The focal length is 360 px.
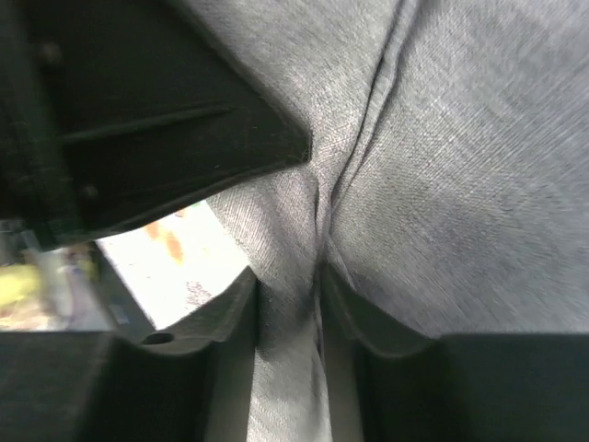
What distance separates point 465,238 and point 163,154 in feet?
0.30

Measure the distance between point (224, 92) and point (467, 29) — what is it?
0.07m

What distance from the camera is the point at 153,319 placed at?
33.6 centimetres

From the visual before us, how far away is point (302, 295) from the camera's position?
14.4 centimetres

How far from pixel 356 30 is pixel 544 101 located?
0.189ft

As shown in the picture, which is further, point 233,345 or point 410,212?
point 410,212

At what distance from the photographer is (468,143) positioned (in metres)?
0.10

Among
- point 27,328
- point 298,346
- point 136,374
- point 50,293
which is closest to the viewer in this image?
point 136,374

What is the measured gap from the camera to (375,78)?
11.8 centimetres

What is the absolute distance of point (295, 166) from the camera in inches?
5.25

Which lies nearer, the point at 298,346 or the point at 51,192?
the point at 51,192

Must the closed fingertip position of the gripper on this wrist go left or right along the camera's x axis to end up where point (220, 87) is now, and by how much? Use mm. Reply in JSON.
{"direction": "left", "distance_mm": 20}

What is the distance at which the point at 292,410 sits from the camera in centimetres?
15.9

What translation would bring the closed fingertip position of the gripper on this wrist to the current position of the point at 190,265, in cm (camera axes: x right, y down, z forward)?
(-7.1, 0.9, 10.1)

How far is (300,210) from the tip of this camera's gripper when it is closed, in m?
0.03

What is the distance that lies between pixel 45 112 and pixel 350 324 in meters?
0.08

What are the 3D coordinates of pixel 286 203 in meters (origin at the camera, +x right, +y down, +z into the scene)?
(-0.003, -0.009, 0.140)

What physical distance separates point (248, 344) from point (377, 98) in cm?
8.7

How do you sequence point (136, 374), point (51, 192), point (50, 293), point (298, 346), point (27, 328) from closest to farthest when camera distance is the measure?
point (136, 374), point (51, 192), point (298, 346), point (50, 293), point (27, 328)

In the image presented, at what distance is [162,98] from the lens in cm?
9.0

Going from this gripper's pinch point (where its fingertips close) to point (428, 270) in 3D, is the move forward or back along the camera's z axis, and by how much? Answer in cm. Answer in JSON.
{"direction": "back", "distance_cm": 2.4}

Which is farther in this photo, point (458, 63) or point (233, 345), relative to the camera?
point (458, 63)

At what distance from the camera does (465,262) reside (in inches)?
4.53

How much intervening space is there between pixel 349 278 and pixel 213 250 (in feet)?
0.34

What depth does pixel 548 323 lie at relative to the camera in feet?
0.34

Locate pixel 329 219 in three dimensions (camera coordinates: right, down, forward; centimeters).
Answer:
(1.4, -0.2, 14.5)

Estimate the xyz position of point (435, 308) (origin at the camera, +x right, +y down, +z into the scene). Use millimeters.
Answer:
(50, 29, 127)
